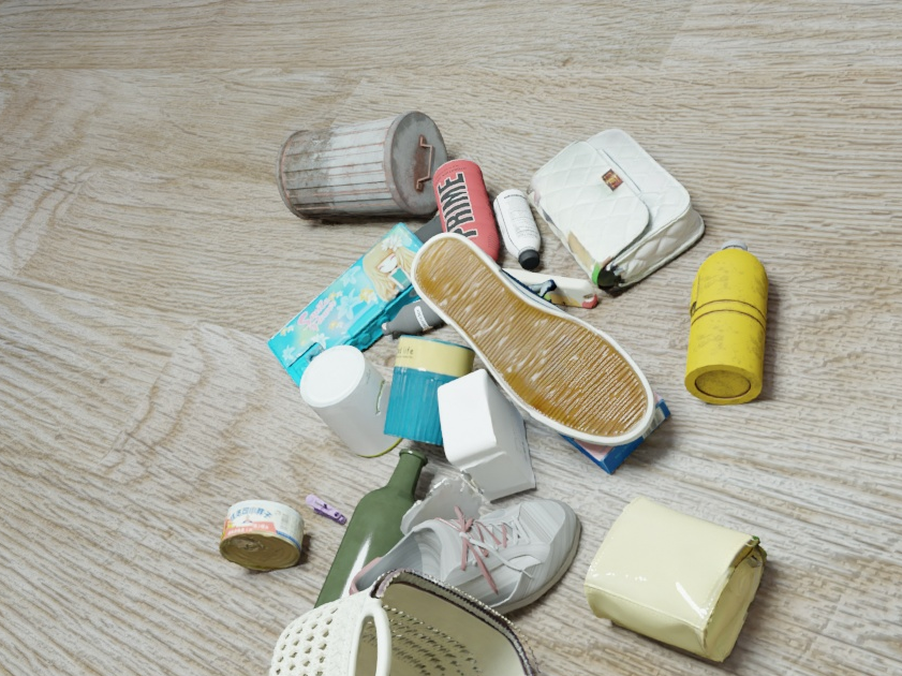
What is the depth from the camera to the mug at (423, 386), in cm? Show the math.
Edge pixels: (438, 340), (418, 441)
True span parallel to the image plane ≈ 11.0 cm
Span in pixels = √((438 - 418)² + (441 - 340)²) = 103 px
Focal length ≈ 980 px
Depth = focal length × true span / span in pixels = 980 × 11.0 / 103 = 104.7 cm
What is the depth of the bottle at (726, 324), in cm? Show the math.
Edge pixels: (734, 243), (723, 405)
True span parallel to the image plane ≈ 15.6 cm
Span in pixels = √((734 - 723)² + (405 - 243)²) = 162 px
Depth = focal length × true span / span in pixels = 980 × 15.6 / 162 = 94.4 cm
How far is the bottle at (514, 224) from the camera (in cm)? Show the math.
Edge pixels: (504, 190), (533, 270)
True span parallel to the image plane ≈ 10.0 cm
Span in pixels = √((533 - 504)² + (270 - 190)²) = 85 px
Depth = focal length × true span / span in pixels = 980 × 10.0 / 85 = 115.3 cm
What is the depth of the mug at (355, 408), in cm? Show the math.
Edge pixels: (314, 357), (398, 444)
True span parallel to the image plane ≈ 13.2 cm
Span in pixels = √((398 - 314)² + (444 - 357)²) = 121 px
Depth = focal length × true span / span in pixels = 980 × 13.2 / 121 = 106.9 cm
